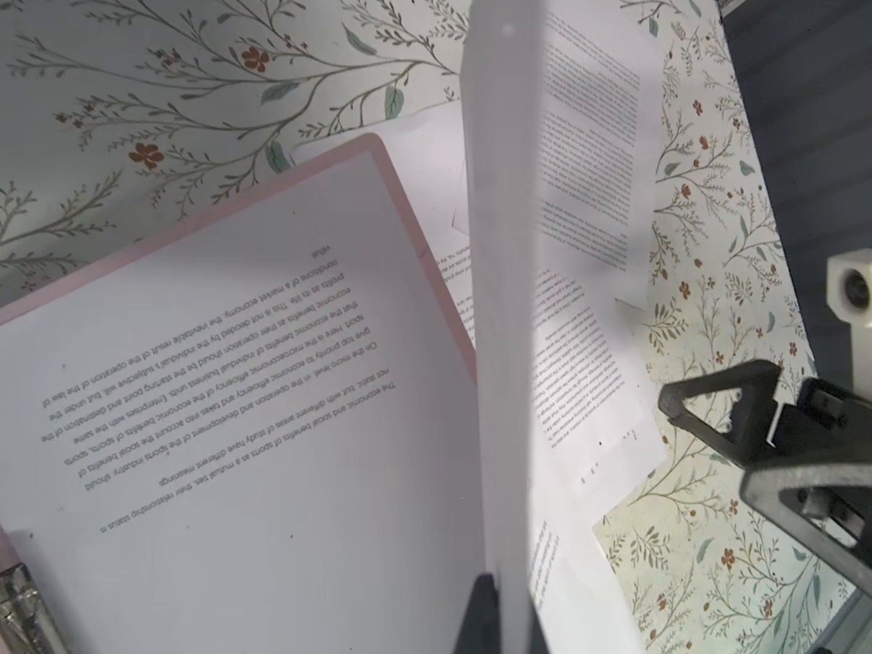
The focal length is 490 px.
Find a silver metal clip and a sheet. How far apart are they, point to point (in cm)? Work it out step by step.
Silver metal clip: pixel (8, 598), depth ~ 21.6 cm
Sheet: pixel (600, 98), depth ~ 47.6 cm
Gap in the image plane ~ 45.2 cm
Depth gap = 47.6 - 21.6 = 26.0 cm
Straight-line distance = sqrt(gap in the image plane**2 + depth gap**2) = sqrt(45.2**2 + 26.0**2) = 52.1 cm
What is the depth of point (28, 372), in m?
0.208
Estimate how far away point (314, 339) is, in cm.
21.6
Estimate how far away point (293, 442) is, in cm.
22.0
